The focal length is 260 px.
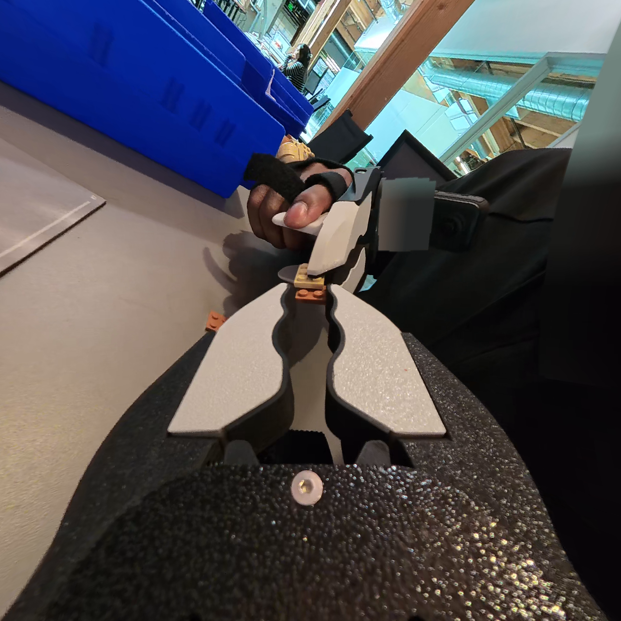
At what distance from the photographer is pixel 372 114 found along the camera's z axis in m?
1.445

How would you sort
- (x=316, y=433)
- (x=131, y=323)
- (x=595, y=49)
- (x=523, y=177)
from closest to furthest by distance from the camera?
(x=131, y=323)
(x=316, y=433)
(x=523, y=177)
(x=595, y=49)

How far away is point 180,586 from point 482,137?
640.7 cm

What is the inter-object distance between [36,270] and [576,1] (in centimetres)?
410.2

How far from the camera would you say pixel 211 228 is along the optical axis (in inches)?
10.03

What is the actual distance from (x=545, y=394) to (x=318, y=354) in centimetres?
17.6

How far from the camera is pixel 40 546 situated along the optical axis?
8.7cm

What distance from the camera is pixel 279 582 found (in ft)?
0.126

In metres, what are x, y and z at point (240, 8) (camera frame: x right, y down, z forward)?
(-1.190, -5.153, 4.447)

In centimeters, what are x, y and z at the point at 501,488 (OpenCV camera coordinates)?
(3.9, 3.6, 5.3)

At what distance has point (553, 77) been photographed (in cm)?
286.5

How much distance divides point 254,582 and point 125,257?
19.0 cm

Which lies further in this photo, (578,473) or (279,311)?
(578,473)

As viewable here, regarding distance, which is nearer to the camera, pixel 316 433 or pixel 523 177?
pixel 316 433

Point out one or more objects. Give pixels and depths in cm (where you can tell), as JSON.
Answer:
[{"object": "tan plate", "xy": [308, 281], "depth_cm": 14.1}, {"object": "loose brown plate", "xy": [215, 321]}]

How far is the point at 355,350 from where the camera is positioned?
86 millimetres

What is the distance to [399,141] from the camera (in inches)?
33.26

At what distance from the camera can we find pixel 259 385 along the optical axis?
73mm
